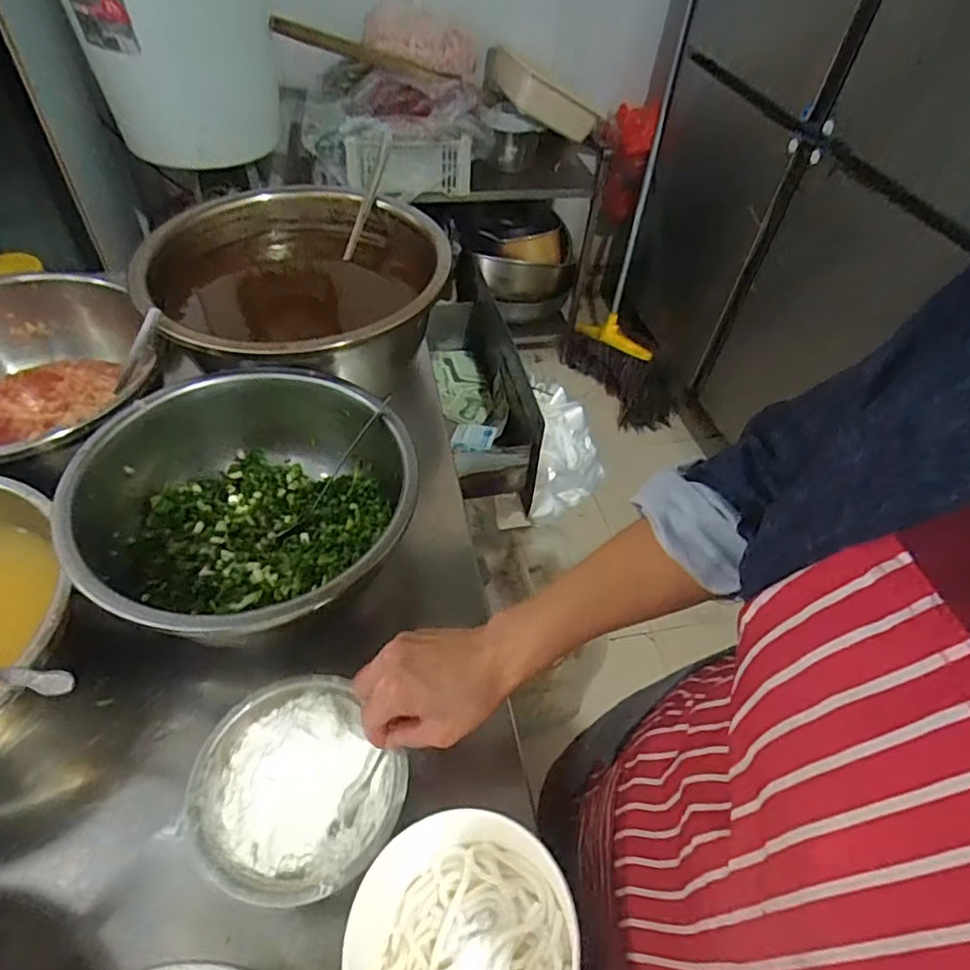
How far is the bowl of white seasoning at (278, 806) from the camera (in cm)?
44.6
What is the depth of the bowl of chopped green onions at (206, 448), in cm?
56.2
